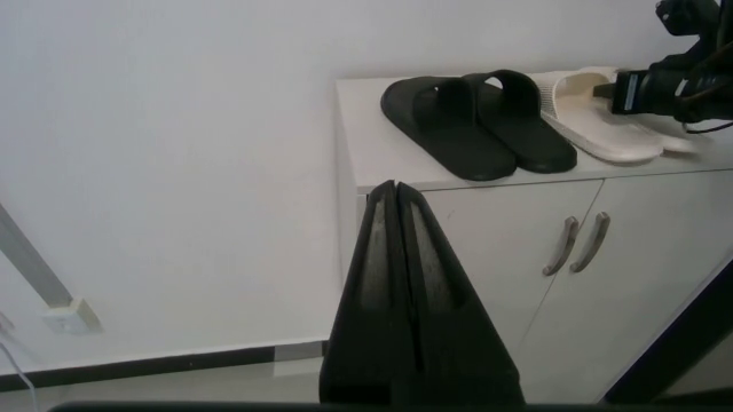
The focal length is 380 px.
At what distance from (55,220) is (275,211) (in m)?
0.402

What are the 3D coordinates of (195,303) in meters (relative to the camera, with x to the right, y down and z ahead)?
(-0.396, 0.220, 0.879)

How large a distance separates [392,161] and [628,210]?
0.305 metres

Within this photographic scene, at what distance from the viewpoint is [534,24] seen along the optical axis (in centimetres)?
61.2

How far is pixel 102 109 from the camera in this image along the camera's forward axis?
584 mm

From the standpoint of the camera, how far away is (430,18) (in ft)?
1.906

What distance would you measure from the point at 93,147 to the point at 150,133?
0.098 meters

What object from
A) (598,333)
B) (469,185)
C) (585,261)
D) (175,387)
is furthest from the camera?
(175,387)

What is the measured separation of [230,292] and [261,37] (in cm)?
57.3

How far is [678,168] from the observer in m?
0.420

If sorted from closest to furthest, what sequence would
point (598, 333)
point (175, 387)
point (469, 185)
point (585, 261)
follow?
1. point (469, 185)
2. point (585, 261)
3. point (598, 333)
4. point (175, 387)

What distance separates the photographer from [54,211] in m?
0.678

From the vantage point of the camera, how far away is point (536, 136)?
0.420 metres

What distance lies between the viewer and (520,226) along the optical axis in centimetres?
43.2

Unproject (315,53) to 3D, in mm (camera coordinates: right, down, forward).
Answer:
(-75, -249, 585)

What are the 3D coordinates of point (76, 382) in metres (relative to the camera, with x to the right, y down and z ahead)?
(-0.764, 0.459, 0.985)

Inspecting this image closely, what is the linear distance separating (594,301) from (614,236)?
0.483 feet

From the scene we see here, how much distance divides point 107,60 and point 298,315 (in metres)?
0.682

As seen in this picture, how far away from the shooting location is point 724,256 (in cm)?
54.5

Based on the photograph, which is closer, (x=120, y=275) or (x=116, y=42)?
(x=116, y=42)

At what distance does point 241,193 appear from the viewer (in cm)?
71.4

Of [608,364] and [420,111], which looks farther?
[608,364]

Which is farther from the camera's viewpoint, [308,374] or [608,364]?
[308,374]
